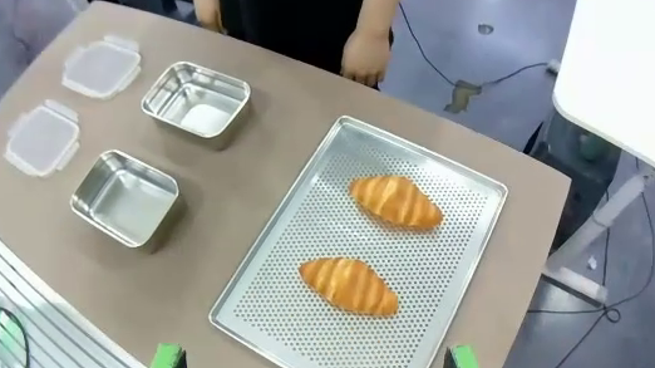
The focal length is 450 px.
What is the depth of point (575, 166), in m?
1.210
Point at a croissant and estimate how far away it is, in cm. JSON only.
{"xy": [346, 281], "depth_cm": 60.1}
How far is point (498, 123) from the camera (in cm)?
178.7
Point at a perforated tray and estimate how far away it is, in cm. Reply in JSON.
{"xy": [369, 362], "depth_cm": 60.0}
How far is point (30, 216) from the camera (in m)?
0.750
